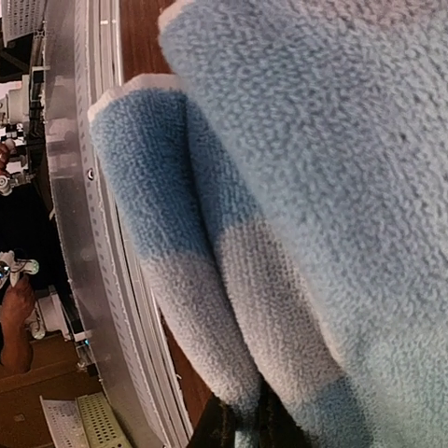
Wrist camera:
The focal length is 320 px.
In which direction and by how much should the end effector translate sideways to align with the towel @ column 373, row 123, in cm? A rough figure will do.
Roughly 2 centimeters right for the towel @ column 373, row 123.

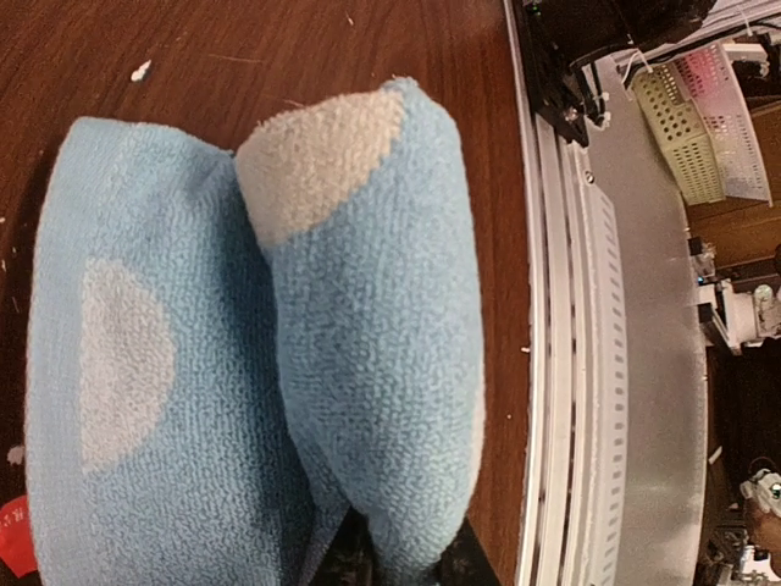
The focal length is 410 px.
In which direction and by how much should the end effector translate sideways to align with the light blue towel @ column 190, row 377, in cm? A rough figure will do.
Roughly 5 centimeters left for the light blue towel @ column 190, row 377.

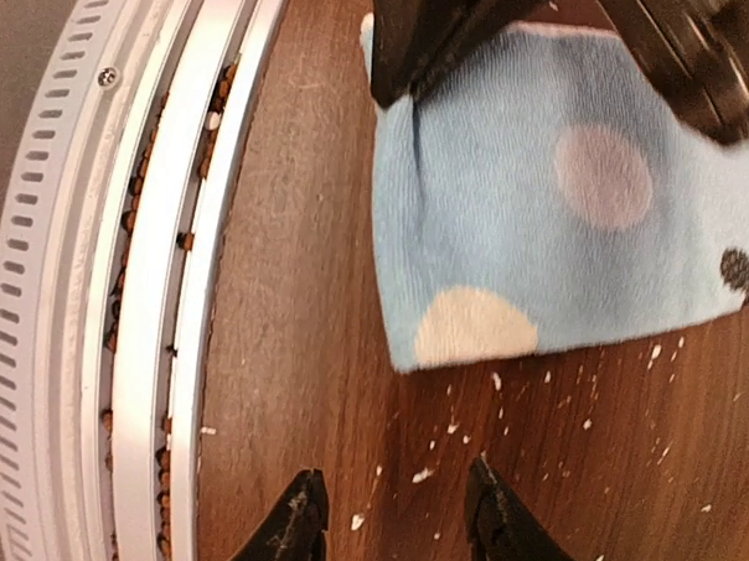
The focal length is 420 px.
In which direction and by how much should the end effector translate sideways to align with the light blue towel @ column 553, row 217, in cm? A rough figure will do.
Roughly 6 centimeters right for the light blue towel @ column 553, row 217.

